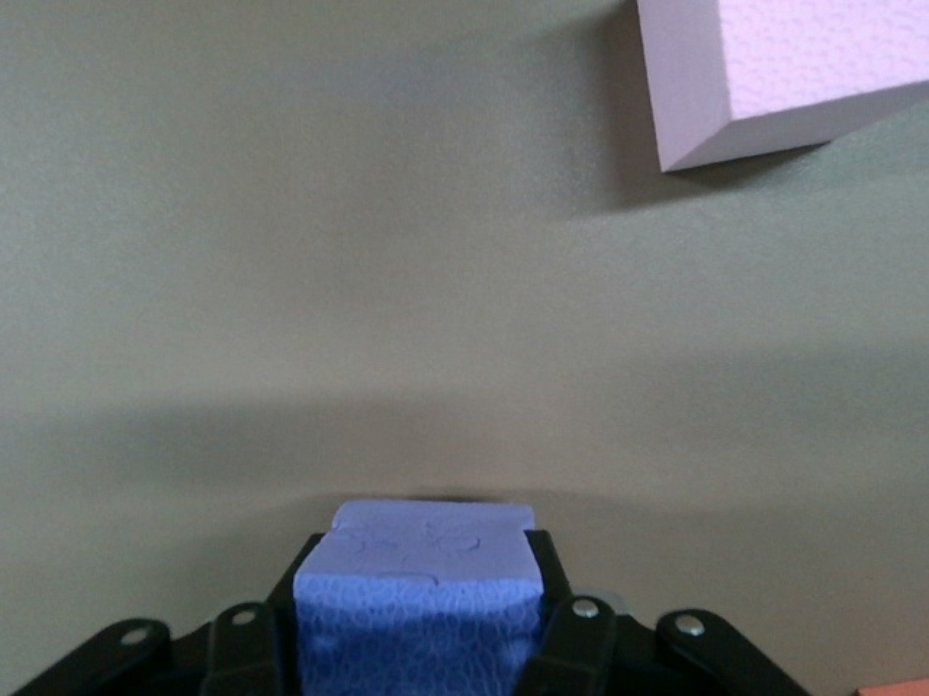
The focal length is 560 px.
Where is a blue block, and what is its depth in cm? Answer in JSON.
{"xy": [417, 598], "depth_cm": 11.8}
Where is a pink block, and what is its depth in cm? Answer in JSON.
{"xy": [749, 76], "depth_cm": 12.4}
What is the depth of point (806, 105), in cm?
12.4
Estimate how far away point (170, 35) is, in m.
0.191
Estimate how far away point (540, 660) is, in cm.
9.2
